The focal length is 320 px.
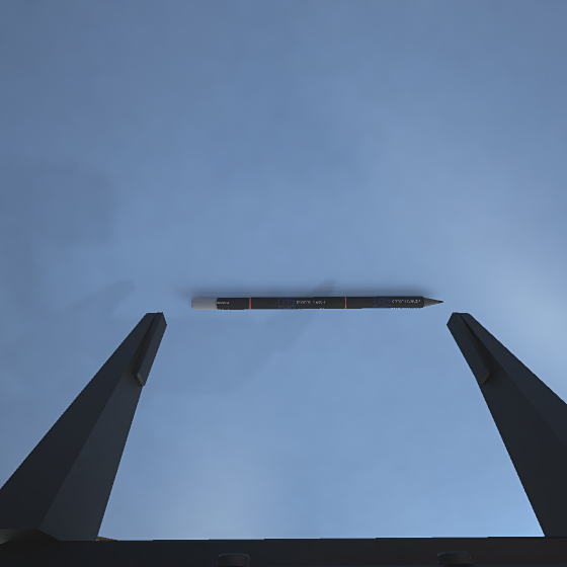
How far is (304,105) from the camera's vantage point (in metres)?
0.13

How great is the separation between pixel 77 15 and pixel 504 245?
211 millimetres

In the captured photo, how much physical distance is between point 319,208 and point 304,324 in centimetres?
8.0

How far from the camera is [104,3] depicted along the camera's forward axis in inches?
4.20

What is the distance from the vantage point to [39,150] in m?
0.14

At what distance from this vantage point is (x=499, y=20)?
11.1cm

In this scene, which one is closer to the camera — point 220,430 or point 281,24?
point 281,24

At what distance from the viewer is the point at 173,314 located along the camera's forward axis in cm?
19.6

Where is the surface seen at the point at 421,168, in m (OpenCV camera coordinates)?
(0.063, -0.052, 0.143)

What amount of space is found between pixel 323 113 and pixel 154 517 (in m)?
0.53

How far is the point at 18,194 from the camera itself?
14.7cm

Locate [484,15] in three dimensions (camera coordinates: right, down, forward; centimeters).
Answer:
(7.0, -9.4, 11.0)

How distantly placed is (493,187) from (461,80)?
5.3 centimetres

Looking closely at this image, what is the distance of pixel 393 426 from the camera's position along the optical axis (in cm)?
28.7

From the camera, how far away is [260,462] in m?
0.33

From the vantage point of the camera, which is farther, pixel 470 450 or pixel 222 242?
pixel 470 450

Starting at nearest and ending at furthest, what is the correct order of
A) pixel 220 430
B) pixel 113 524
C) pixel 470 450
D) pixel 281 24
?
pixel 281 24 < pixel 220 430 < pixel 470 450 < pixel 113 524
